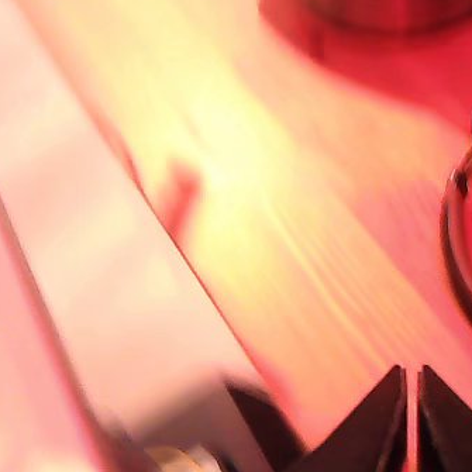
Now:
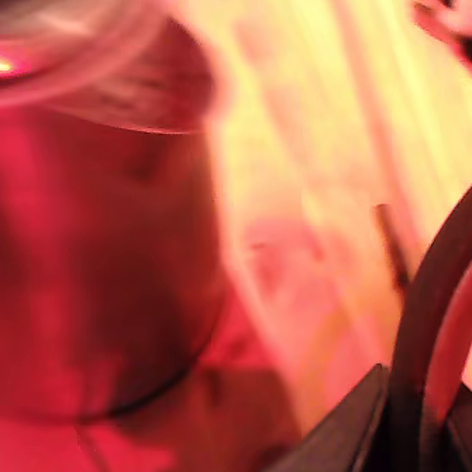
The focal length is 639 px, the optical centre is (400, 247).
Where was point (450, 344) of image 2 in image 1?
moved
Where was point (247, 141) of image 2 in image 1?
out of view
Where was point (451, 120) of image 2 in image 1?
out of view
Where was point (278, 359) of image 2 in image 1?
out of view
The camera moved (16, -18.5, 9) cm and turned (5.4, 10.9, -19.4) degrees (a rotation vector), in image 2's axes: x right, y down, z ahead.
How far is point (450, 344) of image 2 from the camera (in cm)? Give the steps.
Match in image 1: it moved, so can't triangulate
Depth ~ 10.0 cm
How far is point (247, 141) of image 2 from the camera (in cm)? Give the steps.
Match in image 1: out of view, so can't triangulate
Depth ~ 42.2 cm
